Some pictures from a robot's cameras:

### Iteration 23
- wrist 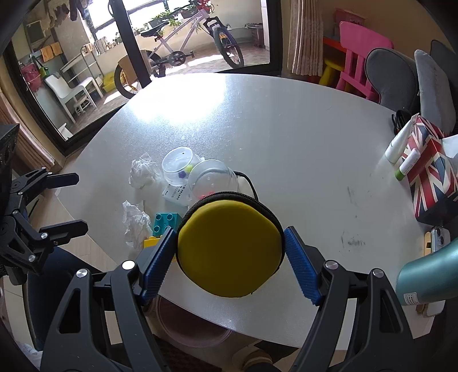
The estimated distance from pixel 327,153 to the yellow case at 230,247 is 0.232 m.

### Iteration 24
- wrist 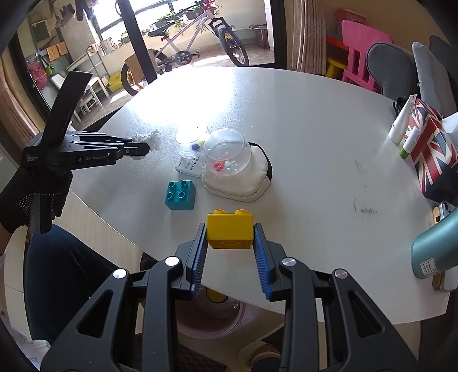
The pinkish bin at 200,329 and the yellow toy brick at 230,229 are 0.431 m apart.
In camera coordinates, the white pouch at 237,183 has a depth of 0.201 m.
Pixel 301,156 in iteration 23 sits 0.252 m from the camera.

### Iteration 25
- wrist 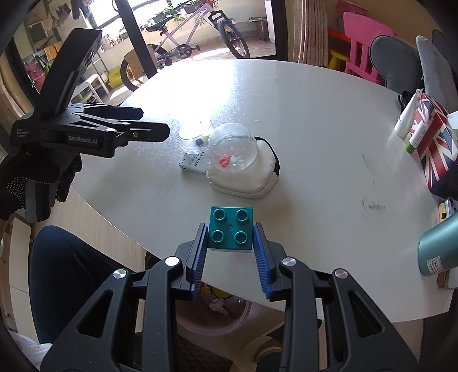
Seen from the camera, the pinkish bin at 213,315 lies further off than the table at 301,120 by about 0.203 m.
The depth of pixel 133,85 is 1.281 m.

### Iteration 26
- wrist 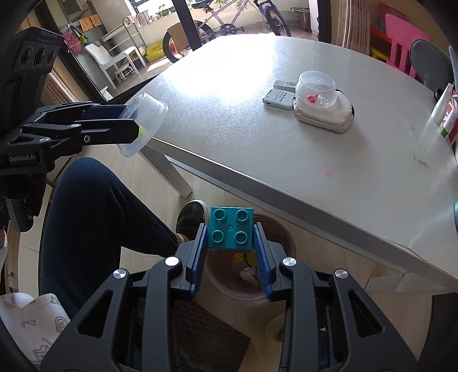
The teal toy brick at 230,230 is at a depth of 0.119 m.
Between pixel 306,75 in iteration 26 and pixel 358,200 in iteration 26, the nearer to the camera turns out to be pixel 358,200 in iteration 26.
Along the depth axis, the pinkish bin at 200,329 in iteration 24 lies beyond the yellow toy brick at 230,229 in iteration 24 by 0.233 m.
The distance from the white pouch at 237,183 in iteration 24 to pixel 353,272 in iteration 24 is 0.168 m.
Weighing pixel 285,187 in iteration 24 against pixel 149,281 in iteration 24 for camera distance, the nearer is pixel 149,281 in iteration 24.
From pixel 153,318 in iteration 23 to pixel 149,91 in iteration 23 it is 0.833 m.
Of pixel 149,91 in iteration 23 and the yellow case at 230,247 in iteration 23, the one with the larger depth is pixel 149,91 in iteration 23.
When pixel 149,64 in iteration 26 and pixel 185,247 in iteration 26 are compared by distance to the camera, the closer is pixel 185,247 in iteration 26.
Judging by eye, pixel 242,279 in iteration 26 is 0.508 m from the camera.
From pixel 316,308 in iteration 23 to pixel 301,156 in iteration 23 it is 0.213 m.
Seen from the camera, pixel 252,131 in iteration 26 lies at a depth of 0.216 m.
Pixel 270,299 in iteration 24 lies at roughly 0.064 m from the camera.
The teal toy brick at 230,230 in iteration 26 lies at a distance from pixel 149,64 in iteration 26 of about 2.847 m.
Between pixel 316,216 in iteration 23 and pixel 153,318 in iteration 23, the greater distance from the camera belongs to pixel 153,318 in iteration 23.
